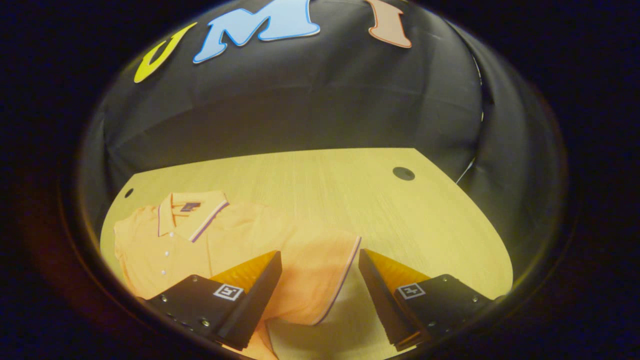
1. Measured from the camera, is the striped sleeve at (325,280) farther than the pale wooden desk at (350,190)? Reply YES or NO.
NO.
2. Let me know the depth of the small dark neck label at (190,206). Reply in plain English.
The depth of the small dark neck label at (190,206) is 9 in.
3. Tell me the distance between the orange shirt at (210,240) and the small dark neck label at (190,206). Reply in plain English.
The real-world distance between the orange shirt at (210,240) and the small dark neck label at (190,206) is approximately 4 in.
4. How far is the orange shirt at (210,240) from where the picture was taken? Reply in plain English.
The distance between the camera and the orange shirt at (210,240) comes out to 7 in.
5. What's the distance from my viewpoint to the spot at pixel (244,248)? Reply in plain English.
Seen from the camera, the spot at pixel (244,248) lies at a depth of 7 in.
6. distance camera the spot at pixel (410,137)
Reply in plain English.
The spot at pixel (410,137) lies at roughly 17 in from the camera.
7. What's the spatial distance between the spot at pixel (244,248) and the pale wooden desk at (350,190)? Reply in plain English.
Straight-line distance, the spot at pixel (244,248) to the pale wooden desk at (350,190): 8 in.
8. Depth reading at the spot at pixel (344,259)? Reply in plain English.
From the lens, the spot at pixel (344,259) is about 7 in away.
